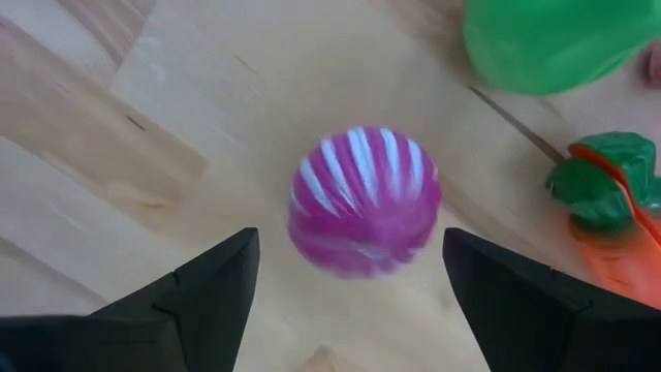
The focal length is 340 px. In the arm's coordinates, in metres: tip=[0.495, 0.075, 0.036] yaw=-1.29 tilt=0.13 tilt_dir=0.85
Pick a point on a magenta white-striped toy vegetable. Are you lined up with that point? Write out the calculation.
Magenta white-striped toy vegetable: pixel (366, 190)
Going straight down, the gripper lands at: (361, 234)
Error right in the picture ≈ 0.002 m
Error up in the picture ≈ 0.016 m
Picture right, in the arm's axes = (cos(yaw), sin(yaw)) = (cos(-1.29), sin(-1.29)) = (0.277, -0.961)
Picture up, in the arm's axes = (-sin(yaw), cos(yaw)) = (0.961, 0.277)
Move = error right × picture right + error up × picture up = 0.002 × (0.277, -0.961) + 0.016 × (0.961, 0.277) = (0.016, 0.003) m
New position = tip + move = (0.495, 0.075) + (0.016, 0.003) = (0.511, 0.078) m
Distance to move = √(0.016² + 0.003²) = 0.016 m
Lined up (within 0.02 m)? 0.016 < 0.02, so yes
